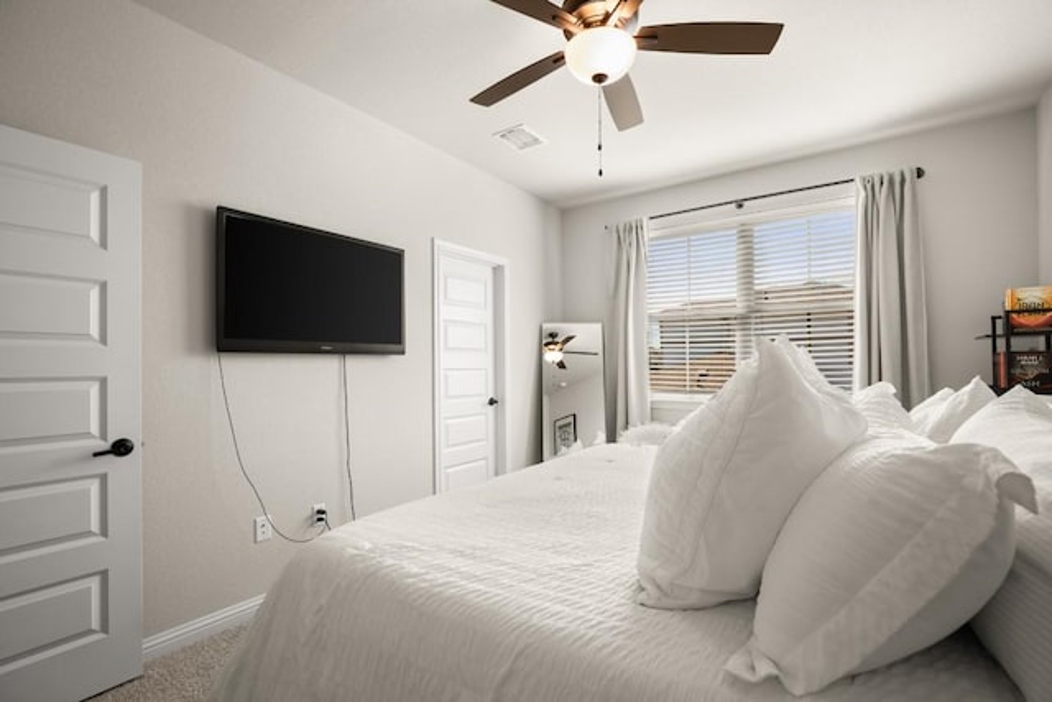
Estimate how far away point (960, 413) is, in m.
1.596
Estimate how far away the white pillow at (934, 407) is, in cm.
185.4
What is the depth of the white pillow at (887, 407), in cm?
139.6
